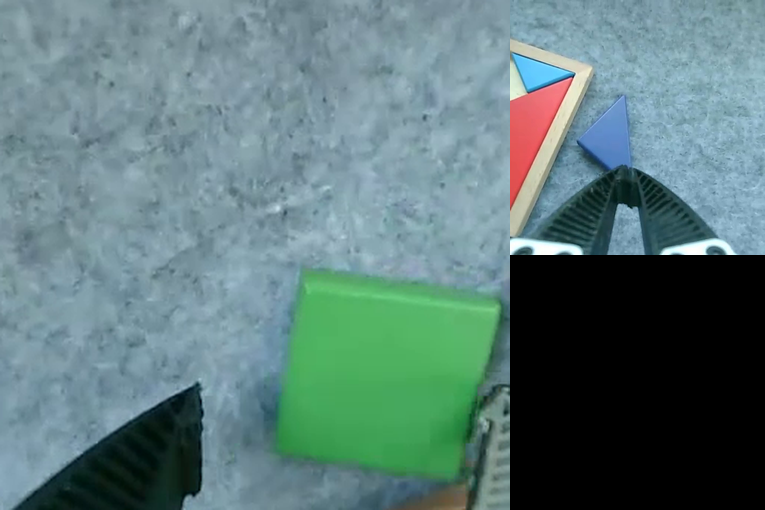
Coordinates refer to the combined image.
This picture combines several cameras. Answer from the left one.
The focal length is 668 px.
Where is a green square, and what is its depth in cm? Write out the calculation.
Location: (384, 374)
Opposite edges: (288, 359), (476, 390)
Size in pixels = √((476 − 288)² + (390 − 359)²) = 191 px
Physical size ≈ 3.4 cm
Distance from the camera = focal length × physical size / size in pixels = 668 × 3.4 / 191 = 11.9 cm
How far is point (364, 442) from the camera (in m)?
0.126
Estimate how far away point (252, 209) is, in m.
0.125
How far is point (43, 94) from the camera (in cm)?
12.2
